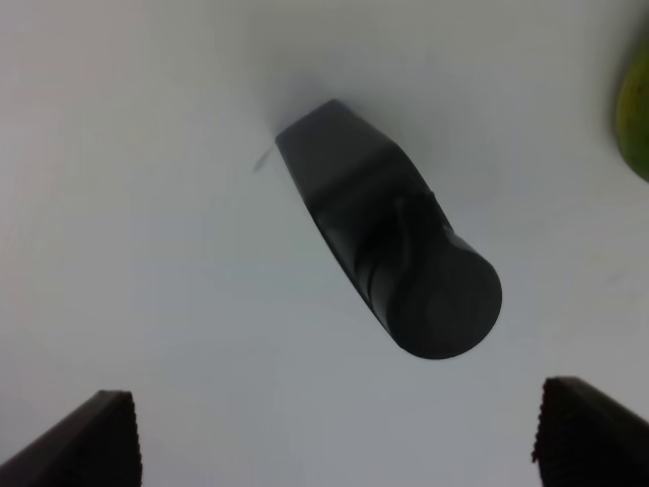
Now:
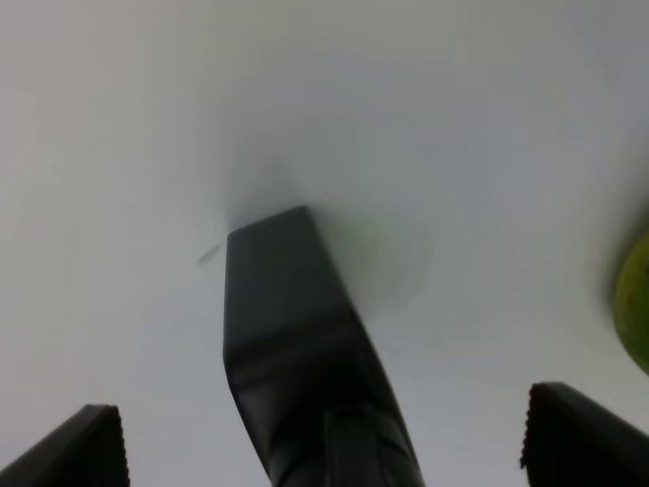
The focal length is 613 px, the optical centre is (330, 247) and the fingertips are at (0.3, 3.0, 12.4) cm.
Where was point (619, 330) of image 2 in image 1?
[622, 152]
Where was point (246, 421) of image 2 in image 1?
[335, 252]
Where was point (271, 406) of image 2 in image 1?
[350, 236]
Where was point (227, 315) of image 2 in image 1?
[299, 184]
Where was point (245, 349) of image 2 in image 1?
[322, 197]
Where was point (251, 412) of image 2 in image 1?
[337, 243]
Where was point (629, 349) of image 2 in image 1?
[632, 165]
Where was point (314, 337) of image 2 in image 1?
[373, 179]
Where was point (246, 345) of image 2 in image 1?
[322, 193]
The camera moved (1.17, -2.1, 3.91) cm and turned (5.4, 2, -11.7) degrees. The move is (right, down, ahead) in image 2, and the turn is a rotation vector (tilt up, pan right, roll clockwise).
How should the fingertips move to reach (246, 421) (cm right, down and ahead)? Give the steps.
Same point in image 1: (335, 252)
Lens distortion: small
Without the rotation = (335, 252) rotated by (-5.4, -2, 11.7) degrees = (307, 308)
Disparity in y = 308 - 421 = -113 px
Pixels from centre = 308 - 247 = 61 px
Depth = (focal length * move down - pixels from centre * move ahead) / disparity = (613 * (-2.1) - 61 * 3.91) / (-113) = (-1287.3 - 238.51) / (-113) = -1525.81 / (-113) = 13.5 cm
Right of the camera = (x - centre x) * depth / focal length = (246 - 330) * 13.5 / 613 = -1.8 cm
Down from the camera = (y - centre y) * depth / focal length = (421 - 247) * 13.5 / 613 = 3.8 cm
Offset = (right, down, depth) - fingertips = (-1.8, 3.8, 13.5) - (0.3, 3.0, 12.4) = (-2.1, 0.8, 1.1) cm
Between the fingers? maybe
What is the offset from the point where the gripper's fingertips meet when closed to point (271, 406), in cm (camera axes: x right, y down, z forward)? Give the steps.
Same point in image 1: (350, 236)
Lens distortion: small
Without the rotation = (350, 236) rotated by (-5.4, -2, 11.7) degrees = (325, 296)
Disparity in y = 296 - 406 = -110 px
Pixels from centre = 296 - 247 = 49 px
Depth = (focal length * move down - pixels from centre * move ahead) / disparity = (613 * (-2.1) - 49 * 3.91) / (-110) = (-1287.3 - 191.59) / (-110) = -1478.89 / (-110) = 13.4 cm
Right of the camera = (x - centre x) * depth / focal length = (271 - 330) * 13.4 / 613 = -1.3 cm
Down from the camera = (y - centre y) * depth / focal length = (406 - 247) * 13.4 / 613 = 3.5 cm
Offset = (right, down, depth) - fingertips = (-1.3, 3.5, 13.4) - (0.3, 3.0, 12.4) = (-1.6, 0.5, 1.0) cm
Between the fingers? maybe
